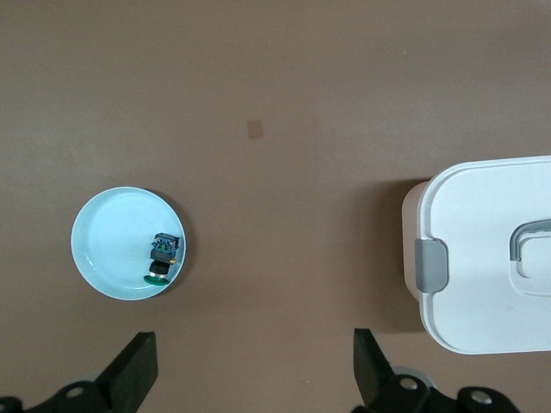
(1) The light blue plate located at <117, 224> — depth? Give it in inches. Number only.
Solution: 21.5
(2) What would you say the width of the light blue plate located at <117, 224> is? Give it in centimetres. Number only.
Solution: 18.1
